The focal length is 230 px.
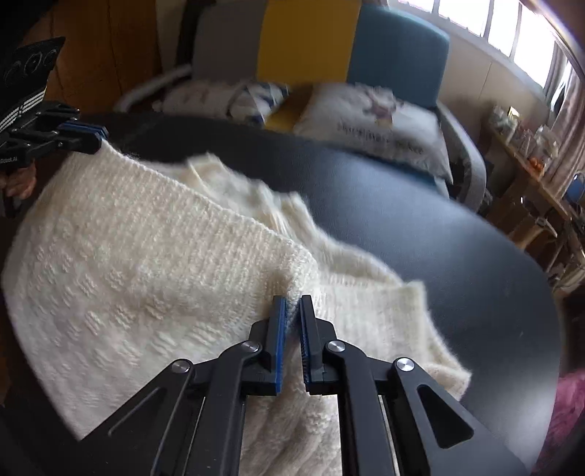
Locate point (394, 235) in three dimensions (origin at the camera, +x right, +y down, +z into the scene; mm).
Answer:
(105, -10, 204)

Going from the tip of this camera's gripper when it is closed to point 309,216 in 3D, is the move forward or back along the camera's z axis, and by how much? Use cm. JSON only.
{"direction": "forward", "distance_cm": 7.5}

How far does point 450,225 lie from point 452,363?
0.169 metres

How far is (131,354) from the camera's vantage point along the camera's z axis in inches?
3.78

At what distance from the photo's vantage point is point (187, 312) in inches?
4.73

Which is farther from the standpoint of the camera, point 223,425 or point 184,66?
point 184,66

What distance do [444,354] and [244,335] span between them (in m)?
0.144

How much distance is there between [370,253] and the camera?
190 mm

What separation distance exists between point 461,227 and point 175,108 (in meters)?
0.900

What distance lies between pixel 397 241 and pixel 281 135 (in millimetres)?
215

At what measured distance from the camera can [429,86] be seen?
55.1cm

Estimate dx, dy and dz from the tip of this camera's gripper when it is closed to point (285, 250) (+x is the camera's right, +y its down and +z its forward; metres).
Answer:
(-0.003, -0.033, 0.016)

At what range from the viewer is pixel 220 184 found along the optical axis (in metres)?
0.220

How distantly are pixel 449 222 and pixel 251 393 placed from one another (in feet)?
0.899

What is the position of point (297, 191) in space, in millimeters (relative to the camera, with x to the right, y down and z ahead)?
(9, -56, 229)

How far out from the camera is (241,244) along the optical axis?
0.476 feet

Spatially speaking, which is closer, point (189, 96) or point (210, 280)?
point (210, 280)

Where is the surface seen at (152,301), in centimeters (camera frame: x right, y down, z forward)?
(-8.4, 3.5, 11.8)

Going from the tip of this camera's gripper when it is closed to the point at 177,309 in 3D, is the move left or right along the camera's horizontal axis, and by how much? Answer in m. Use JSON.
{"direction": "left", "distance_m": 0.068}

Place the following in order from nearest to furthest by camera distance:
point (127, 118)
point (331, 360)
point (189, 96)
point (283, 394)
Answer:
point (331, 360) < point (283, 394) < point (127, 118) < point (189, 96)

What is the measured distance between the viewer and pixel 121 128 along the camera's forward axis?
33.9 centimetres

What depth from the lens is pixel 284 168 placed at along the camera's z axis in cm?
25.0

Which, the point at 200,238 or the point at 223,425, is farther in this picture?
the point at 200,238

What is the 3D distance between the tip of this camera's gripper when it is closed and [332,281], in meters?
0.047

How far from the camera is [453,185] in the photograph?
0.510 metres

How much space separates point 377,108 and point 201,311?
28.52 inches

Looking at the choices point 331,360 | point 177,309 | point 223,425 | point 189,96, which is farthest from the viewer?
point 189,96
